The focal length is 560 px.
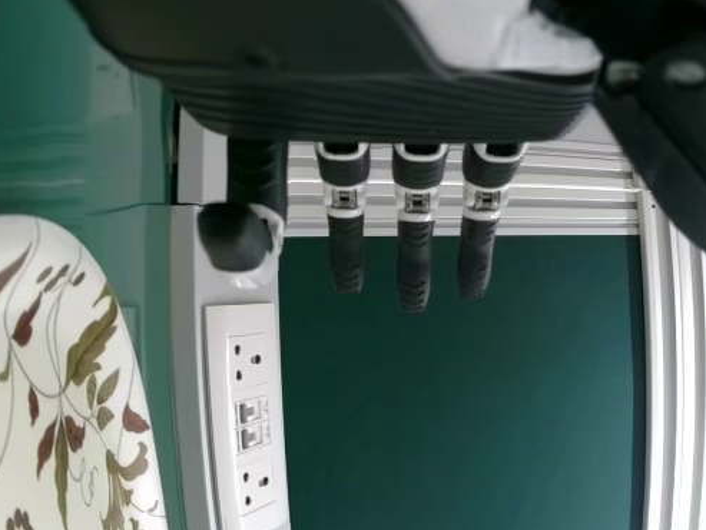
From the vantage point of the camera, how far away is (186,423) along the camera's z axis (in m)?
0.358

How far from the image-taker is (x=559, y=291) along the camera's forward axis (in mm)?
502

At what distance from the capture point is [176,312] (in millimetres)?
365

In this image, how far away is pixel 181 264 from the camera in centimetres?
36.4
